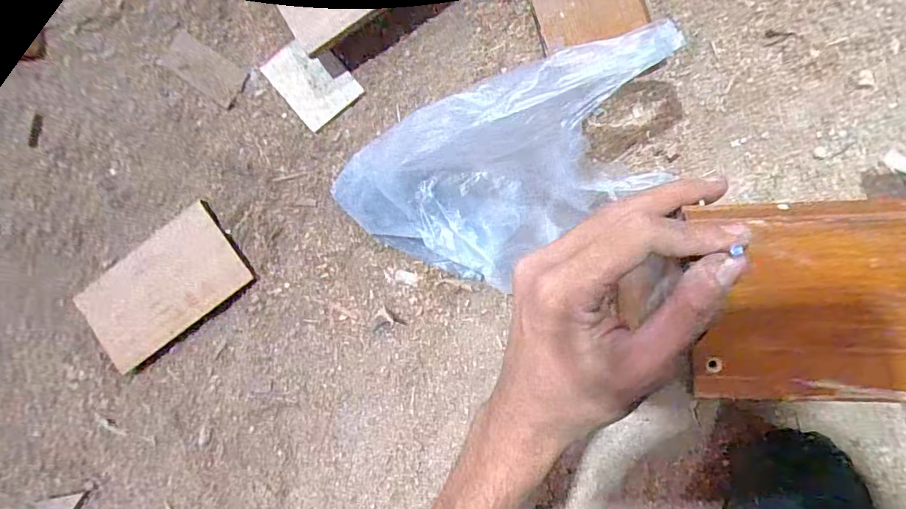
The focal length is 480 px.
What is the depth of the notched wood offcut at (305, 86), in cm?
41.2
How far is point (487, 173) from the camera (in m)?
0.288
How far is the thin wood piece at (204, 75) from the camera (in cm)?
43.2
